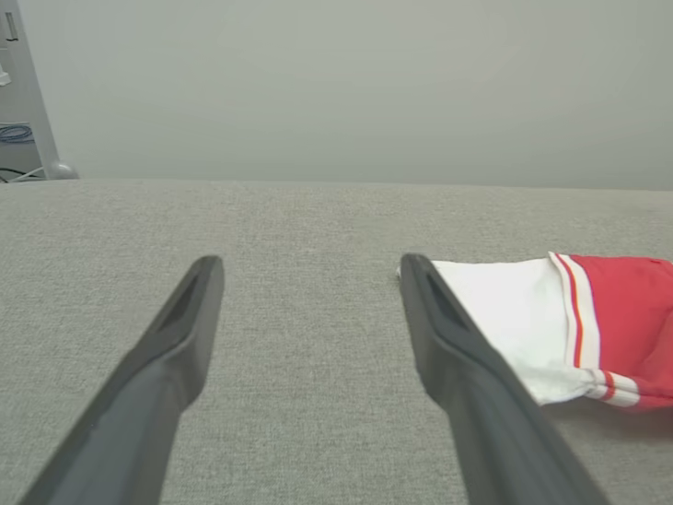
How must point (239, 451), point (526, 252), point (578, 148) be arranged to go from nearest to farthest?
point (239, 451) < point (526, 252) < point (578, 148)

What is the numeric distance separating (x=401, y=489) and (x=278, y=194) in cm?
27.3

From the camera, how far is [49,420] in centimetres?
21.4

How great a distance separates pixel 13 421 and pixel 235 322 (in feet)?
0.414

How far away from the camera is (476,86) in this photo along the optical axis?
24.57 inches

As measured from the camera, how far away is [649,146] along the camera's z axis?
710 mm

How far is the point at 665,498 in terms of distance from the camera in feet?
0.744

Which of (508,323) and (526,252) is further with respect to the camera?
(526,252)

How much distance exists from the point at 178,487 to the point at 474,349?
6.99 inches

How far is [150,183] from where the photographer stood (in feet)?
1.374

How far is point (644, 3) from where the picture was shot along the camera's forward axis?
0.575m

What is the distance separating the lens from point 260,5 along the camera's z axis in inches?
20.96

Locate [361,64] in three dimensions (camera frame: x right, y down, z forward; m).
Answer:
(0.032, -0.249, 0.590)

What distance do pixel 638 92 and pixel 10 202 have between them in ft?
2.581

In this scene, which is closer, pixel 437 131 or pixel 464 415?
pixel 464 415

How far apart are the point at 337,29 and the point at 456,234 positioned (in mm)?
334

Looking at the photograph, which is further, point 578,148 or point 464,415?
point 578,148

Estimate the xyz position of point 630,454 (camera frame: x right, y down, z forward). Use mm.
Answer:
(149, 103, 241)

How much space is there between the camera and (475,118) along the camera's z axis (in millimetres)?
654

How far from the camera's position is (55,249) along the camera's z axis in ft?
1.034

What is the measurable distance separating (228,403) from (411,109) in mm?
518

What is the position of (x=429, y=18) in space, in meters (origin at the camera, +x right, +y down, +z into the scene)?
(0.116, -0.292, 0.563)

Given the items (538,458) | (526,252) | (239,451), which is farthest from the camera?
(526,252)
